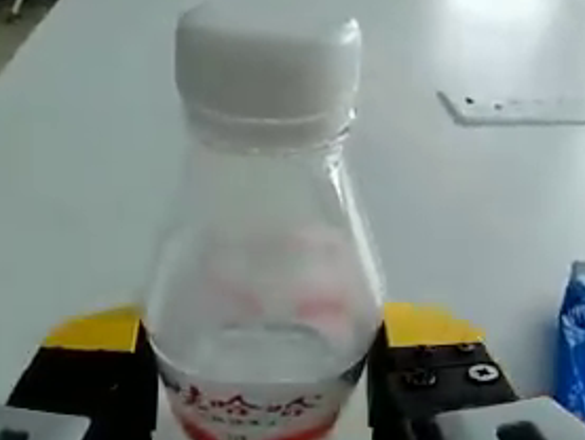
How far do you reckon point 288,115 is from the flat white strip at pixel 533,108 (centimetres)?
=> 46.1
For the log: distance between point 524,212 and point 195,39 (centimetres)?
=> 32.2
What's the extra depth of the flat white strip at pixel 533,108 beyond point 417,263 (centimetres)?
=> 15.5
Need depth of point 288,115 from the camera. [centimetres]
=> 6.3
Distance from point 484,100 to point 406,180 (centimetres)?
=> 18.0
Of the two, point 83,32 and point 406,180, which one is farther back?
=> point 83,32
